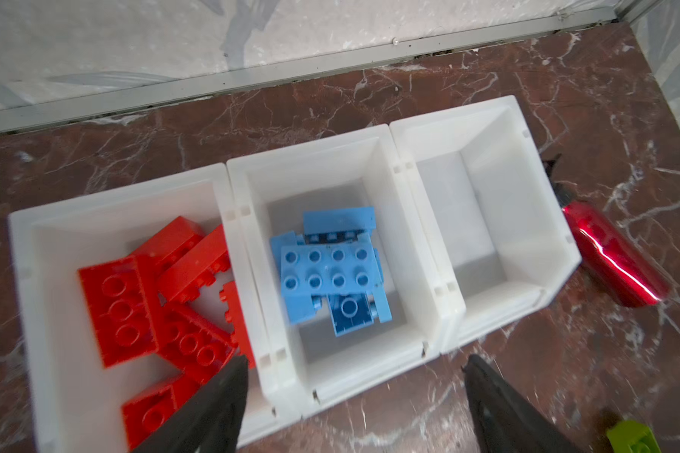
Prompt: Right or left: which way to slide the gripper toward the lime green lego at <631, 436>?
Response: right

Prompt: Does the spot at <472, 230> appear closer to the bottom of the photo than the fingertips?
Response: no

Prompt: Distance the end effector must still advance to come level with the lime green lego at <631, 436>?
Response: ~7.0 centimetres

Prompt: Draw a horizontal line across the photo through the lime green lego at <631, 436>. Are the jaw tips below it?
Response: no

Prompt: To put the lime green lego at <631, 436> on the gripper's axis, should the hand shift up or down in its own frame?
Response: down

